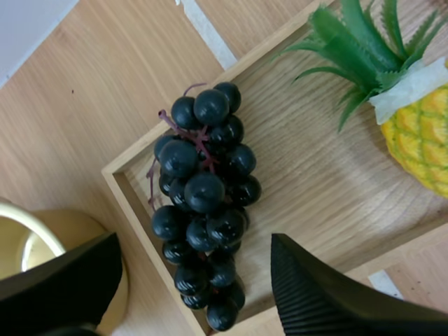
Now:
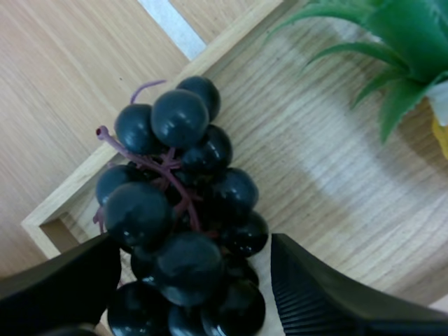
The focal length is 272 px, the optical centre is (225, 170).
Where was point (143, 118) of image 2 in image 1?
[189, 105]
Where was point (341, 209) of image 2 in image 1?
[320, 185]
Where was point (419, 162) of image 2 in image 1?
[381, 156]
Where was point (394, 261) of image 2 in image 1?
[357, 229]
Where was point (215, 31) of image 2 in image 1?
[244, 52]
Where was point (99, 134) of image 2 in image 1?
[160, 115]
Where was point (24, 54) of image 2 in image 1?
[116, 60]
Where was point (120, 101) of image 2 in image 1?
[174, 96]
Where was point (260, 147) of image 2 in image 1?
[267, 135]
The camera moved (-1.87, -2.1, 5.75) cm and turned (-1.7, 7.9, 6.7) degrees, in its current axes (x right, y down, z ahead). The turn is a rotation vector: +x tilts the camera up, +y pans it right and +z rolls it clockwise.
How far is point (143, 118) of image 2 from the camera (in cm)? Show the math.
Match in image 1: (189, 105)
Lens distortion: small
Corrected for the turn = (189, 105) rotated by (1.7, -7.9, -6.7) degrees = (141, 101)
Shift in y = 101 - 118 = -17 px
Pixels from centre = 101 - 170 = -69 px
Depth = (focal length * move down - pixels from centre * move ahead) / shift = (272 * (-2.1) - (-69) * 5.75) / (-17) = (-571.2 - (-396.75)) / (-17) = -174.45 / (-17) = 10.3 cm
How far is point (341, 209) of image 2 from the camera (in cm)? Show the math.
Match in image 1: (320, 185)
Lens distortion: small
Corrected for the turn = (320, 185) rotated by (1.7, -7.9, -6.7) degrees = (280, 168)
Shift in x = 280 - 341 = -61 px
Pixels from centre = 280 - 225 = 55 px
Depth = (focal length * move right - pixels from centre * move ahead) / shift = (272 * (-1.87) - 55 * 5.75) / (-61) = (-508.64 - 316.25) / (-61) = -824.89 / (-61) = 13.5 cm
